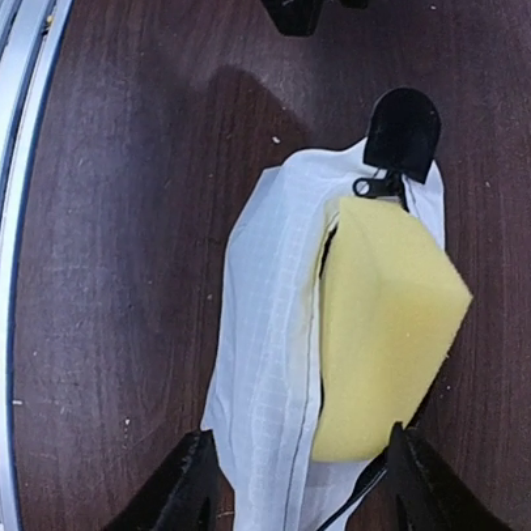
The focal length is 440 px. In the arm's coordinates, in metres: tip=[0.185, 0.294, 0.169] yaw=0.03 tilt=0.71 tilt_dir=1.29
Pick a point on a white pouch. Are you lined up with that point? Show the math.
White pouch: at (264, 394)
Where the gripper would land if it went straight down: (261, 410)
Error right in the picture: about 0.001 m
Error up in the picture: about 0.006 m
Picture right, in the arm's axes = (cos(yaw), sin(yaw)) = (cos(0.03), sin(0.03)) = (1.000, 0.030)
Picture up, in the arm's axes = (-sin(yaw), cos(yaw)) = (-0.030, 1.000)
Move = error right * picture right + error up * picture up = 0.001 * (1.000, 0.030) + 0.006 * (-0.030, 1.000) = (0.001, 0.006) m
Goal = tip + move = (0.185, 0.294) + (0.001, 0.006) = (0.186, 0.300) m
Length of the move = sqrt(0.001^2 + 0.006^2) = 0.006 m
Lined up (within 0.02 m)? 0.006 < 0.02, so yes
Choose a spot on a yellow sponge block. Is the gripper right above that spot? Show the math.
Yellow sponge block: at (395, 296)
Where the gripper would land if it went straight down: (261, 410)
Error right in the picture: about 0.032 m
Error up in the picture: about 0.038 m
Picture right, in the arm's axes = (cos(yaw), sin(yaw)) = (cos(0.03), sin(0.03)) = (1.000, 0.030)
Picture up, in the arm's axes = (-sin(yaw), cos(yaw)) = (-0.030, 1.000)
Move = error right * picture right + error up * picture up = 0.032 * (1.000, 0.030) + 0.038 * (-0.030, 1.000) = (0.031, 0.039) m
Goal = tip + move = (0.185, 0.294) + (0.031, 0.039) = (0.216, 0.333) m
Length of the move = sqrt(0.031^2 + 0.039^2) = 0.050 m
Lined up (within 0.02 m)? 0.050 >= 0.02, so no
